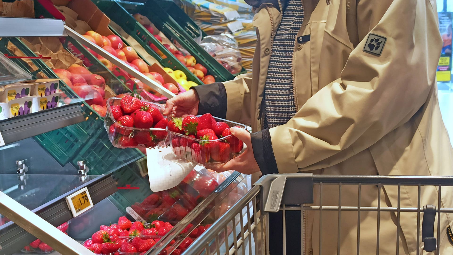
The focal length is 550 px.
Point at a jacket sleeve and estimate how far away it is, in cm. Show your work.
Position in the image: (227, 99)
Edge pixels: (199, 99), (249, 98)
Size in pixels = √((249 − 199)² + (99 − 98)²) = 50 px
Physical size ≈ 13.6 cm
Distance from the camera = focal length × physical size / size in pixels = 550 × 13.6 / 50 = 149.6 cm
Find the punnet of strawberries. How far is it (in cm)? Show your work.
Position in the image: (203, 139)
Edge pixels: (166, 129), (243, 146)
Size in pixels = √((243 − 166)² + (146 − 129)²) = 79 px
Physical size ≈ 17.5 cm
Distance from the camera = focal length × physical size / size in pixels = 550 × 17.5 / 79 = 121.8 cm
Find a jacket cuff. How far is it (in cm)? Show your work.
Position in the image: (264, 152)
Edge pixels: (258, 131), (269, 173)
Size in pixels = √((269 − 258)² + (173 − 131)²) = 43 px
Physical size ≈ 9.1 cm
Distance from the camera = focal length × physical size / size in pixels = 550 × 9.1 / 43 = 116.4 cm
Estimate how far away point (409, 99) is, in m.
1.098
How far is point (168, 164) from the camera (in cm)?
131.7
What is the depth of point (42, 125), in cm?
117.2
